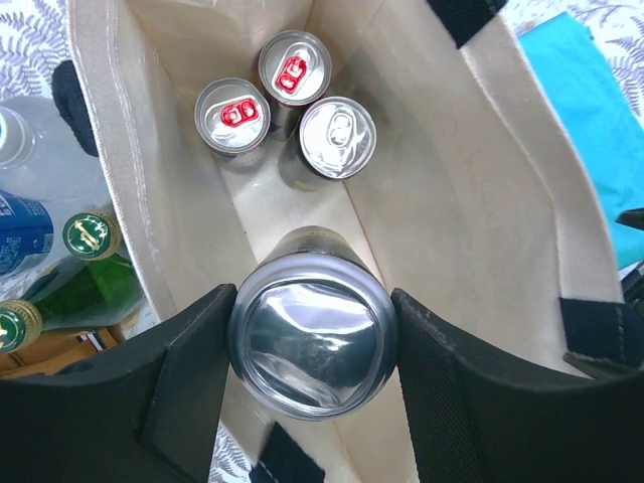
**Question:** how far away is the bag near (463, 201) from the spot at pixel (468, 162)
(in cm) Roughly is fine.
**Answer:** 3

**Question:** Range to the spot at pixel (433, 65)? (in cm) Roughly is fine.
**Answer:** 21

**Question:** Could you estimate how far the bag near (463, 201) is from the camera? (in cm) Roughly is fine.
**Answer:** 27

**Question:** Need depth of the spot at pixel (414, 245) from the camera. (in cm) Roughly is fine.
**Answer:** 35

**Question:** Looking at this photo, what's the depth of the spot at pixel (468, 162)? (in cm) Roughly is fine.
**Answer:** 24

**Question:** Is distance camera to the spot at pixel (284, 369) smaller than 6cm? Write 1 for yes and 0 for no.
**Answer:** 0

